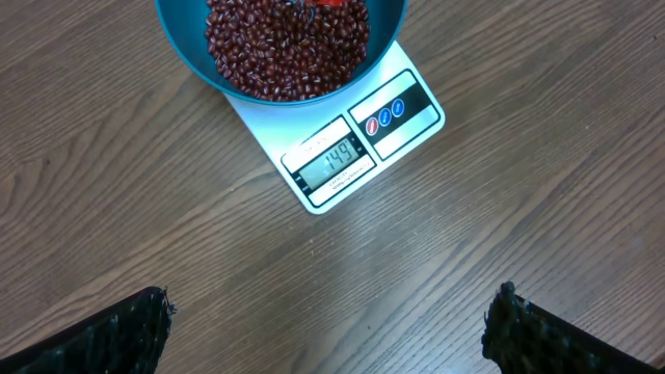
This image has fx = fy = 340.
Input: According to the camera on the gripper, do we move up or down to point at the blue bowl @ x=185, y=27?
Output: up
Input: To get my fingers lined up with the blue bowl @ x=185, y=27, which way and how far do I move sideways? [millimeters]
Output: left by 107 mm
Input: How far should I advance the hand so its fingertips are level with the white scale @ x=334, y=140? [millimeters]
Output: 217 mm
Input: Is the gripper lined up with the white scale @ x=334, y=140 to within 10 mm? True or false?
Output: false
